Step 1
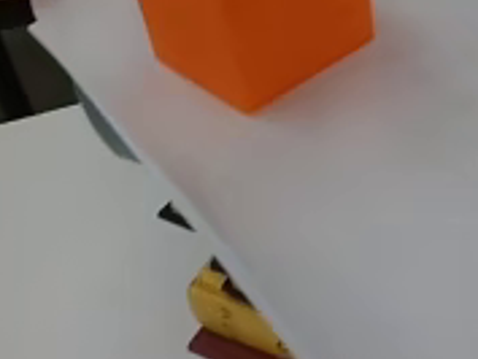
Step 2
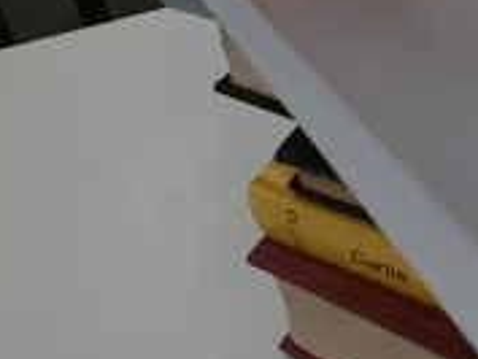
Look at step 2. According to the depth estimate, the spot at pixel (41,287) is 33 cm from the camera.
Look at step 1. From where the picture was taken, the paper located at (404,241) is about 15 cm away.
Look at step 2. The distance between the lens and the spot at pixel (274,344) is 28 cm.
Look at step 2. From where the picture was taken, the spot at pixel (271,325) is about 29 cm away.
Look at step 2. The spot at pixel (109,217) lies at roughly 35 cm from the camera.
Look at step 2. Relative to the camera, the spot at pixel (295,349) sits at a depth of 28 cm.
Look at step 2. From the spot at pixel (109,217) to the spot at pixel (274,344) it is 10 cm.
